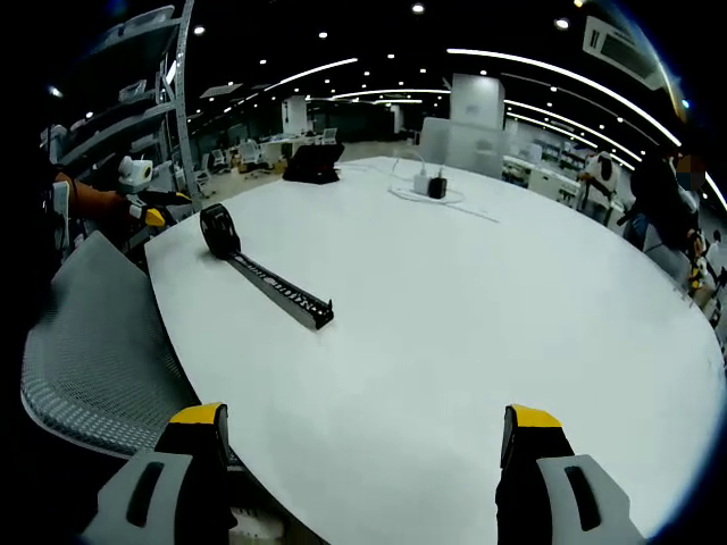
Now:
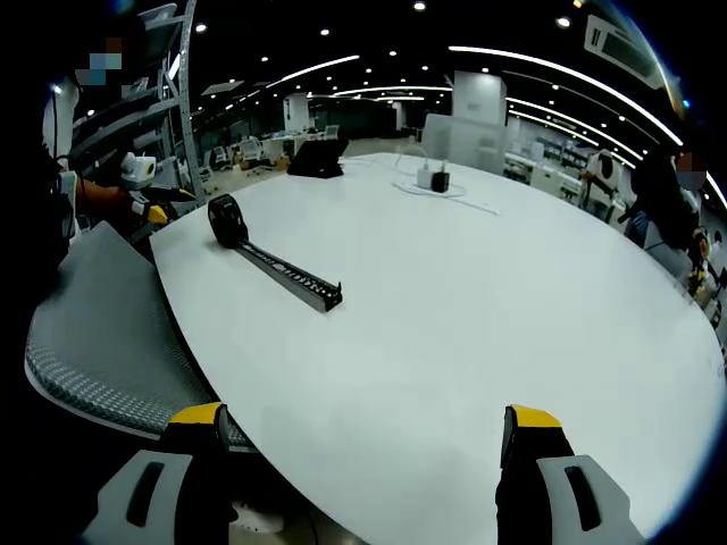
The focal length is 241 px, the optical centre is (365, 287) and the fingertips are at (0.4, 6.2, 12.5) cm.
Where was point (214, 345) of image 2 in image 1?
[205, 363]
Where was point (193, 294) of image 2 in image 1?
[186, 308]
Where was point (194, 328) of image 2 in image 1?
[186, 345]
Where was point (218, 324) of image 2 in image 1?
[209, 340]
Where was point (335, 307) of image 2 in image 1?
[326, 324]
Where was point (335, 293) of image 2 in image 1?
[326, 311]
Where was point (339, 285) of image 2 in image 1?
[329, 302]
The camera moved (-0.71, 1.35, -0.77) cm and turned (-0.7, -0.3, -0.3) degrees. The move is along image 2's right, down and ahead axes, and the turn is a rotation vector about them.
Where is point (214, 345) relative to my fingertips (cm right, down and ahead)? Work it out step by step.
In image 1: (205, 363)
Lens distortion: too large to triangulate
Estimated depth ≈ 19.5 cm
Right of the camera ≈ -14.6 cm
Down from the camera ≈ 5.6 cm
Offset = (right, down, depth) - fingertips = (-14.6, 5.6, 19.5) - (0.4, 6.2, 12.5) = (-15.0, -0.6, 7.0) cm
Would closing now pinch that exact spot? no
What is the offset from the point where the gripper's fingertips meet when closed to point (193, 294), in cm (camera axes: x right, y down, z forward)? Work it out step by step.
In image 1: (186, 308)
Lens distortion: too large to triangulate
Estimated depth ≈ 25.0 cm
Right of the camera ≈ -21.9 cm
Down from the camera ≈ 0.9 cm
Offset = (right, down, depth) - fingertips = (-21.9, 0.9, 25.0) - (0.4, 6.2, 12.5) = (-22.3, -5.3, 12.5) cm
Would closing now pinch that exact spot? no
